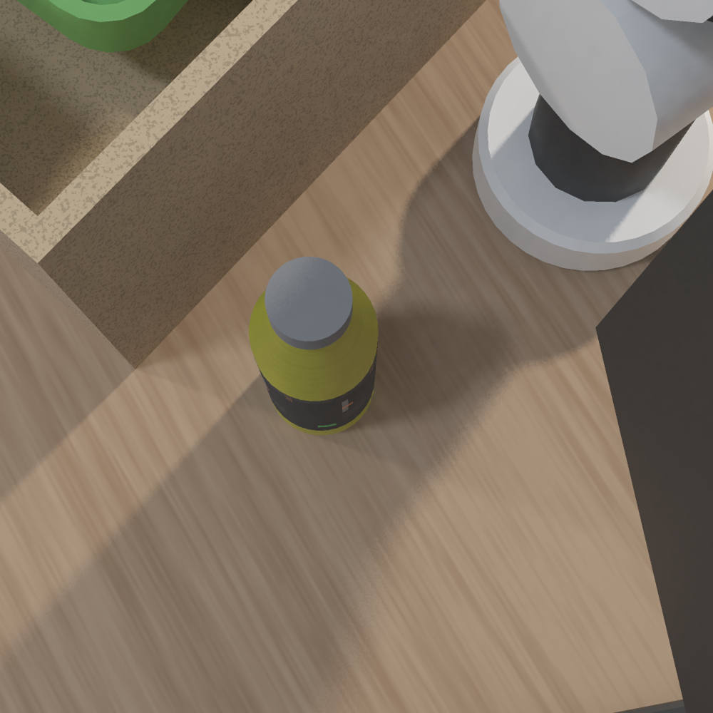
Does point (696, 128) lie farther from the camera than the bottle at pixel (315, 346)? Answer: Yep.
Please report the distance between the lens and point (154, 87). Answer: ~56.8 centimetres.
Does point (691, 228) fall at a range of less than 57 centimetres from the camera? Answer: Yep.
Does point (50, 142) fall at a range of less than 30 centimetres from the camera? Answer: Nope.
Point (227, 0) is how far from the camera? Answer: ~57.8 centimetres.
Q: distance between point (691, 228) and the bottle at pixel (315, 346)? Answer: ~14.4 centimetres.
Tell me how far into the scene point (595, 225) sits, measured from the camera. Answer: ~51.9 centimetres.
